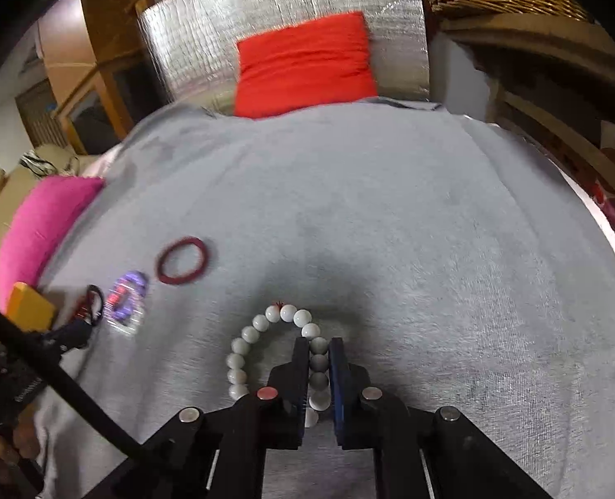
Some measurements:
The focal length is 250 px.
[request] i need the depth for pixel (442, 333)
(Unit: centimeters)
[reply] Around 12.5 cm
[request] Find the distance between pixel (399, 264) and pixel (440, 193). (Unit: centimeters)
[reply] Around 9.7 cm
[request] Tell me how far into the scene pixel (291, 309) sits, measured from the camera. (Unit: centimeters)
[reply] Around 14.0 cm
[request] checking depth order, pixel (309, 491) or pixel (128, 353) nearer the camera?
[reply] Pixel (309, 491)
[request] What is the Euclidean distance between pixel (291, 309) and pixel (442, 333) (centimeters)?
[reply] Around 8.9 cm
